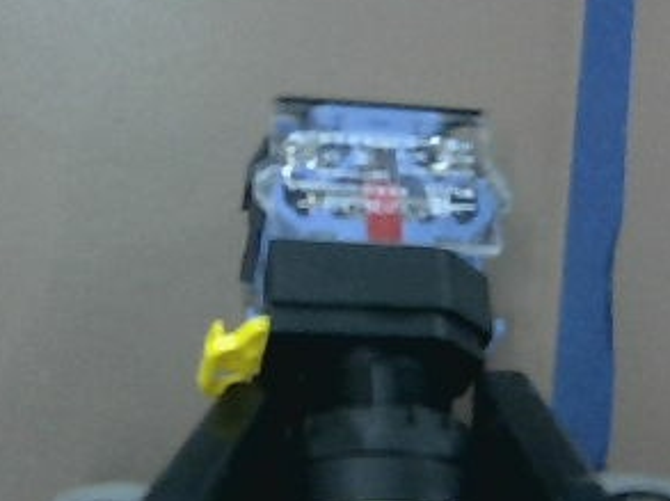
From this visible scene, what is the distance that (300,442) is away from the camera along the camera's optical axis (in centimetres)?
14.5

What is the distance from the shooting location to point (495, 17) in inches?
8.14

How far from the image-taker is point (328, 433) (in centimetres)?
14.2

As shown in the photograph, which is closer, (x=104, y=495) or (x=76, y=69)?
(x=104, y=495)

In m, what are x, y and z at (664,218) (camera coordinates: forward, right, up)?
(0.192, 0.058, 0.006)

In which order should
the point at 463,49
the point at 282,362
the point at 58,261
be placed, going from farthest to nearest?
1. the point at 463,49
2. the point at 58,261
3. the point at 282,362

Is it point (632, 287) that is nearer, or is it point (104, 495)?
point (104, 495)

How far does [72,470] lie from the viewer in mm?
162

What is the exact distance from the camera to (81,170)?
182mm

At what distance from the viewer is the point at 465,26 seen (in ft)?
0.672

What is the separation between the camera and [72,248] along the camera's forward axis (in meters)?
0.176

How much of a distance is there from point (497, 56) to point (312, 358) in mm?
82

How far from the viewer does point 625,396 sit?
0.177m

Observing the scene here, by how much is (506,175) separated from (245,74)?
0.051 m

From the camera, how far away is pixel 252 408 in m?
0.144

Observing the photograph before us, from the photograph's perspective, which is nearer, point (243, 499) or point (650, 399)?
point (243, 499)

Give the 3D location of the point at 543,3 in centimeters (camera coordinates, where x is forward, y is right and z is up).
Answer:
(20.9, 4.1, 4.9)

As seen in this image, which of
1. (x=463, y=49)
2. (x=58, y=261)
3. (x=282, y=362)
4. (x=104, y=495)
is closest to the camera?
(x=104, y=495)

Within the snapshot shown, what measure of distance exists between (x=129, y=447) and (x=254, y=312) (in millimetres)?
29

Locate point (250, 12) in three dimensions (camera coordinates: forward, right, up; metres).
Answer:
(0.200, -0.016, 0.045)

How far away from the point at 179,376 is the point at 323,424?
0.035 meters

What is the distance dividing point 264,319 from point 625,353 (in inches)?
2.67

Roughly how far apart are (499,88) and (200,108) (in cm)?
5.6
